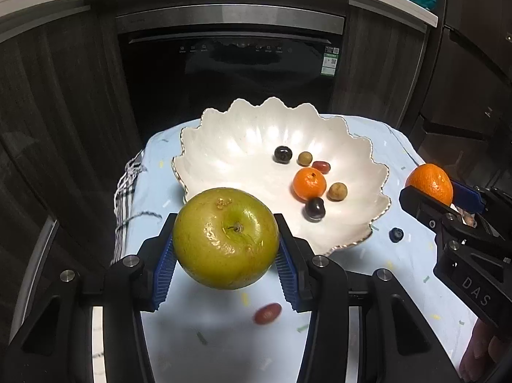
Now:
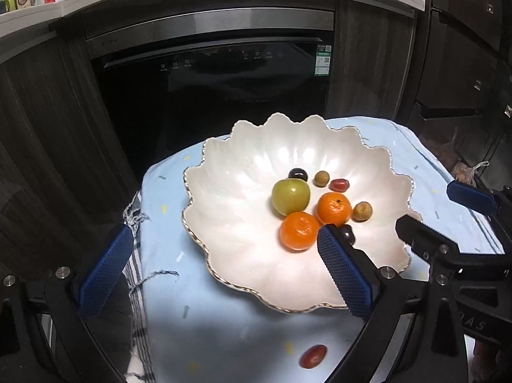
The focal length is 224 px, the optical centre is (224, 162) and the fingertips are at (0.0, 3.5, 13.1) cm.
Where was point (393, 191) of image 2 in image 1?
[369, 177]
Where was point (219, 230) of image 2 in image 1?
[204, 184]
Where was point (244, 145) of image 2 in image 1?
[239, 119]
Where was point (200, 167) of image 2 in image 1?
[197, 129]
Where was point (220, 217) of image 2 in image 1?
[207, 173]
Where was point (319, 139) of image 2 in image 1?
[308, 124]
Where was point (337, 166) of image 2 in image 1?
[321, 150]
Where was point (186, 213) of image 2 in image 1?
[176, 160]
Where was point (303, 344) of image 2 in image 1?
[259, 300]
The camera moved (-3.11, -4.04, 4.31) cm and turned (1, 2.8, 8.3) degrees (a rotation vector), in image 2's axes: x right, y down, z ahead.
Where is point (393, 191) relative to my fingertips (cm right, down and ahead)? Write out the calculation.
Match in image 1: (369, 177)
Lens distortion: too large to triangulate
Depth ≈ 23.2 cm
Right of the camera ≈ 22.4 cm
Down from the camera ≈ 3.9 cm
Offset = (right, down, depth) - fingertips = (22.4, 3.9, 23.2) - (0.0, 3.5, 13.1) = (22.4, 0.4, 10.1) cm
Between the fingers? no
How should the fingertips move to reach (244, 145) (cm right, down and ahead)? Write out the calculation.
Match in image 1: (239, 119)
Lens distortion: small
Without the rotation = (239, 119) rotated by (-1, -2.8, -8.3) degrees = (222, 122)
Disparity in y = 122 - 145 = -23 px
Pixels from centre = 122 - 162 = -40 px
Depth = (focal length · move down - pixels from centre · move ahead) / disparity = (224 · (-4.04) - (-40) · 4.31) / (-23) = (-904.96 - (-172.4)) / (-23) = -732.56 / (-23) = 31.9 cm
Right of the camera = (x - centre x) · depth / focal length = (244 - 224) · 31.9 / 224 = 2.8 cm
Down from the camera = (y - centre y) · depth / focal length = (145 - 162) · 31.9 / 224 = -2.4 cm
Offset = (right, down, depth) - fingertips = (2.8, -2.4, 31.9) - (0.0, 3.5, 13.1) = (2.8, -5.9, 18.8) cm
Between the fingers? no
